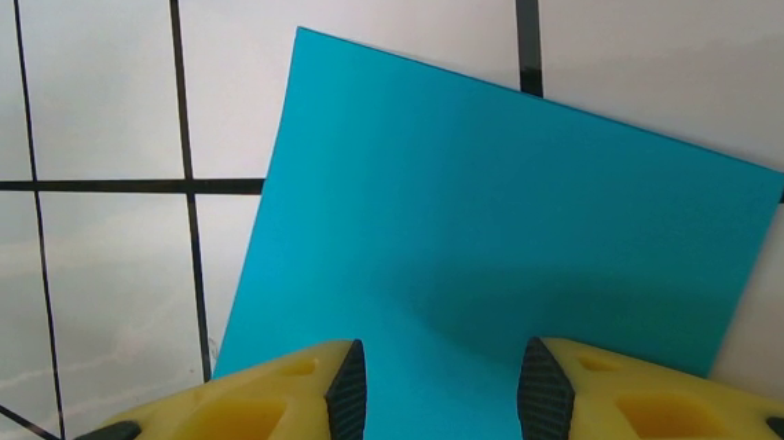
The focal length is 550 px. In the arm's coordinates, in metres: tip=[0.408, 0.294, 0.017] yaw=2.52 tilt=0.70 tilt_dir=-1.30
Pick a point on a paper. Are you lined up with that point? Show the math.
Paper: at (508, 228)
Going straight down, the gripper lands at: (470, 353)
Offset right in the image ≈ 0.009 m
Offset up in the image ≈ 0.024 m
Image right, in the arm's axes = (cos(yaw), sin(yaw)) = (cos(2.52), sin(2.52)) = (-0.813, 0.582)
Image up, in the arm's axes = (-sin(yaw), cos(yaw)) = (-0.582, -0.813)
Move = offset right * image right + offset up * image up = 0.009 * (-0.813, 0.582) + 0.024 * (-0.582, -0.813) = (-0.021, -0.014) m
Goal = tip + move = (0.408, 0.294) + (-0.021, -0.014) = (0.387, 0.280) m
Length of the move = sqrt((-0.021)^2 + (-0.014)^2) = 0.025 m
Lined up (within 0.02 m)? 0.025 >= 0.02, so no
